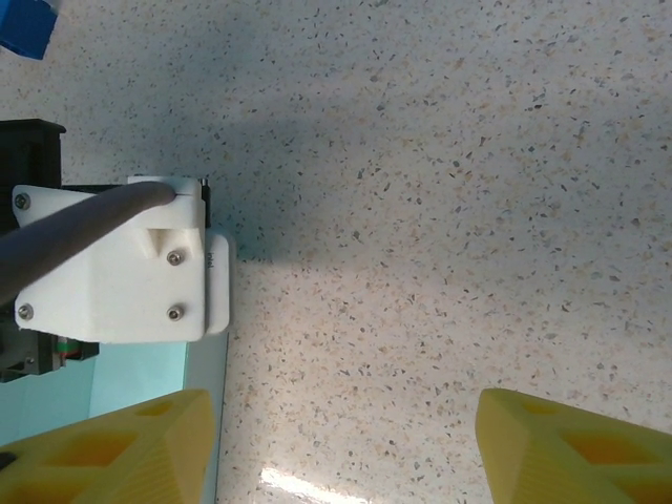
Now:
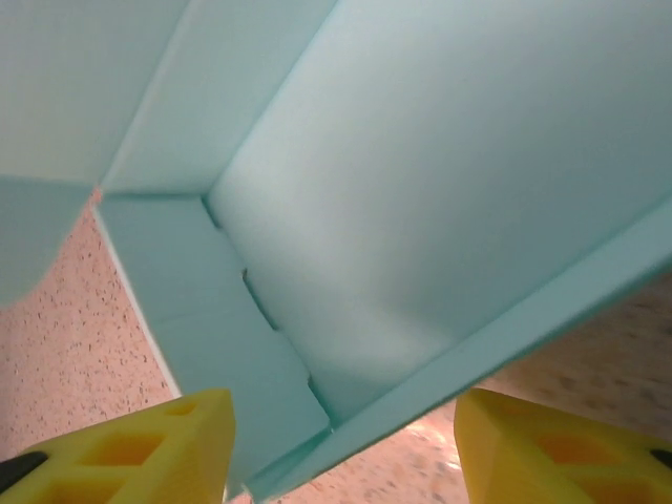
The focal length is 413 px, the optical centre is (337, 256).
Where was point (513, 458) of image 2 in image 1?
on the gripper
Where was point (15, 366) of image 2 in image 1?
out of view
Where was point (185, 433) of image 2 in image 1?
on the gripper
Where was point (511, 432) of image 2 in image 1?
on the gripper
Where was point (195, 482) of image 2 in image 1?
on the gripper
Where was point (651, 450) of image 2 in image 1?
on the gripper
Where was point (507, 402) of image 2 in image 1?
on the gripper
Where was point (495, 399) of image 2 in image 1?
on the gripper
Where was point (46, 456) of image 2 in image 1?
on the gripper
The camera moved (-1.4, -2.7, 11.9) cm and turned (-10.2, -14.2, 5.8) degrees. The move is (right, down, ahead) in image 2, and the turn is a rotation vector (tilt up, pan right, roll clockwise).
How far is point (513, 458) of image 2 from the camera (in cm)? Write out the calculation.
In image 1: it moves with the camera, so can't triangulate
Depth by eye ~ 6.4 cm
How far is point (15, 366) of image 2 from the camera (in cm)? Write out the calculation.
In image 1: out of view, so can't triangulate
Depth by eye ~ 31.1 cm
